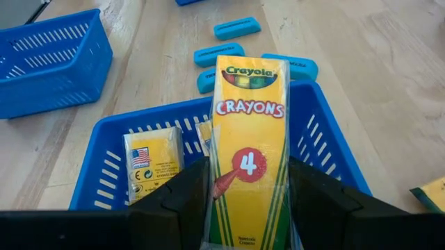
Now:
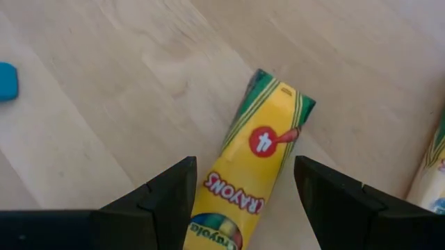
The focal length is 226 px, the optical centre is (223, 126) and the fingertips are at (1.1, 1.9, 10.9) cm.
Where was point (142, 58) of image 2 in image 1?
[406, 90]
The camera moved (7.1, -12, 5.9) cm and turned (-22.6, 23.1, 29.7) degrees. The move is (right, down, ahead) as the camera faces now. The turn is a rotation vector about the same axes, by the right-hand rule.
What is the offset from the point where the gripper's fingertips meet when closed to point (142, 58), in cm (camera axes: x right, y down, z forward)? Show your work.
Match in image 1: (406, 90)
Lens distortion: small
With the camera's turn undone = (406, 90) rotated by (22.6, -23.1, -29.7) degrees = (250, -62)
Shift in y = -62 − 58 = -120 px
Pixels from centre = -62 − 126 = -188 px
Depth = (focal length × move down − pixels from centre × move ahead) / shift = (226 × (-12) − (-188) × 5.9) / (-120) = (-2712 − (-1109.2)) / (-120) = -1602.8 / (-120) = 13.4 cm
Right of the camera = (x − centre x) × depth / focal length = (142 − 223) × 13.4 / 226 = -4.8 cm
Down from the camera = (y − centre y) × depth / focal length = (58 − 126) × 13.4 / 226 = -4.0 cm
From the fingertips = (right, down, depth) − fingertips = (-4.8, -4.0, 13.4) − (1.1, 1.9, 10.9) = (-5.9, -5.9, 2.5) cm
If I closed now, would that point be between the fingertips? no
